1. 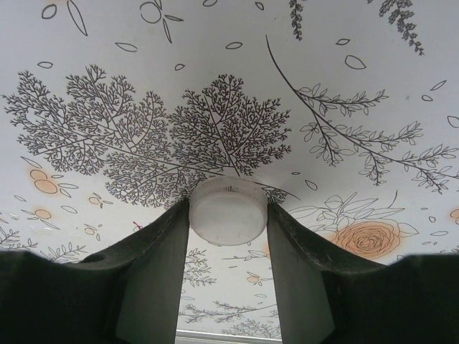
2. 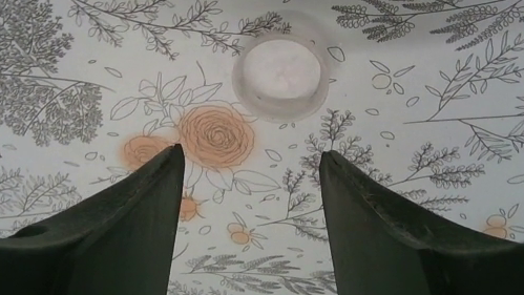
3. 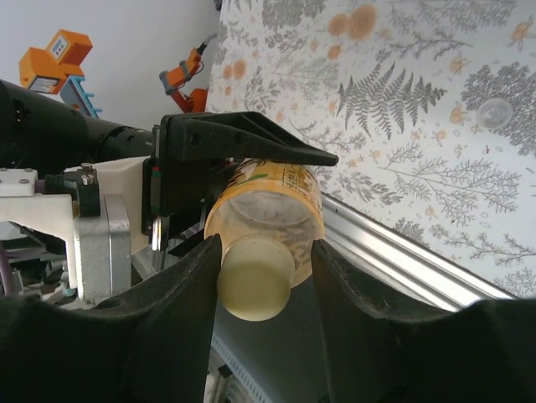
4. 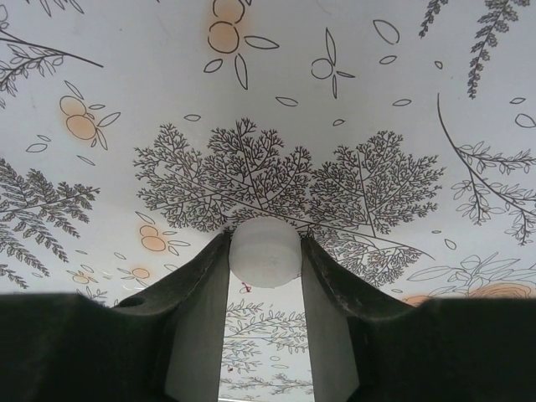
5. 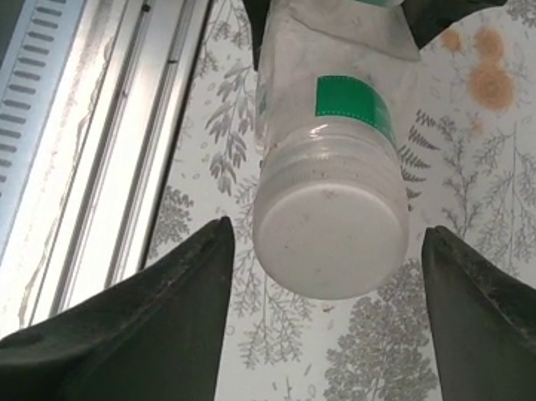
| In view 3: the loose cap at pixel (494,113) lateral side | right |
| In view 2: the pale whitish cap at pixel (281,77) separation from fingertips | 4.7 cm |
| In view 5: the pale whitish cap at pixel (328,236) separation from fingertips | 0.5 cm |
